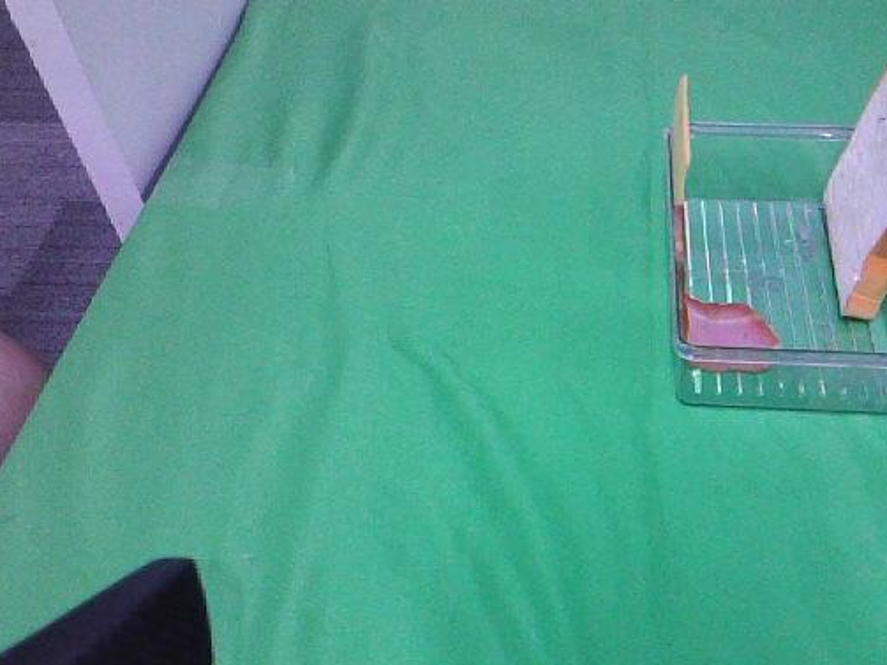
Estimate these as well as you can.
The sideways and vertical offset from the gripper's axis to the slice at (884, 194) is 17.7 centimeters right and 0.2 centimeters up.
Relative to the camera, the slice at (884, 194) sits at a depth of 46.0 centimeters.
